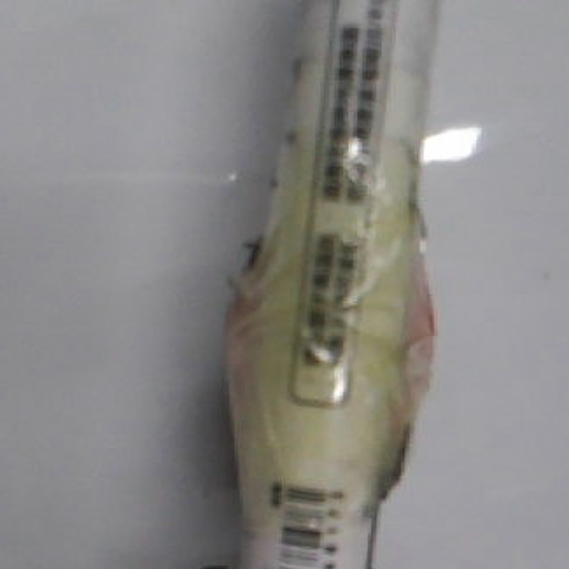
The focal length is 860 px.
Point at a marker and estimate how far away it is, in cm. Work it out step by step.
Position in the image: (328, 307)
Edges: (232, 409), (408, 426)
Apparent span = √((408 - 232)² + (426 - 409)²) = 177 px
Actual span ≈ 1.9 cm
Distance = focal length × actual span / apparent span = 860 × 1.9 / 177 = 9.2 cm
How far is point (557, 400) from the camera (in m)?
0.137
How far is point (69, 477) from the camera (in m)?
0.127
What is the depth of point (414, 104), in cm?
8.9
